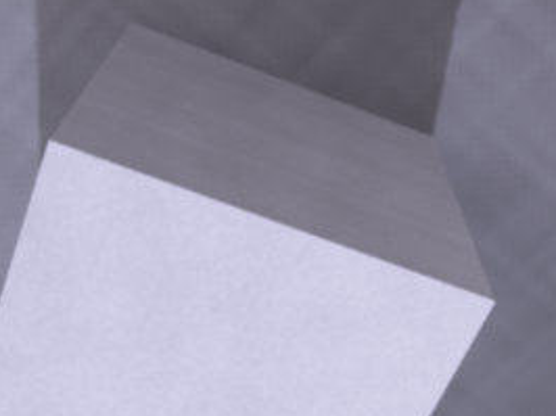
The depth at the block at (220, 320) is 112 mm.
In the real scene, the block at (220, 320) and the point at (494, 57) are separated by 72 mm, point to point.
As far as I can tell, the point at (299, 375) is 115 mm from the camera.
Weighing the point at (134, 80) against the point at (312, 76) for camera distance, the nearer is the point at (134, 80).
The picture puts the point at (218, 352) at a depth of 114 mm.
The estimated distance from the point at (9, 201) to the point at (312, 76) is 60 mm.
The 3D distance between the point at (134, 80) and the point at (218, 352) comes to 41 mm.
